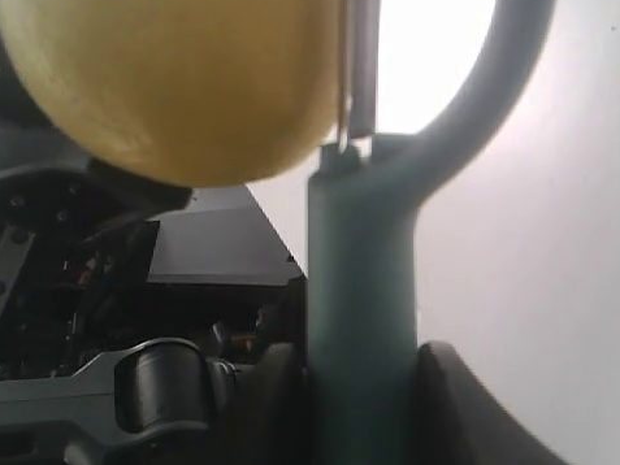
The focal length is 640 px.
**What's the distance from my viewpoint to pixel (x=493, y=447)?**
7.9 centimeters.

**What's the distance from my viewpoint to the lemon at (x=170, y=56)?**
10.0 centimeters.

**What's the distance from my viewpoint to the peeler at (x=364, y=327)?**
10.2 centimeters.

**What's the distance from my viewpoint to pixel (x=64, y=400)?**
42.7 centimeters.

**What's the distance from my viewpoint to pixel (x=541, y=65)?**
36.0 centimeters.

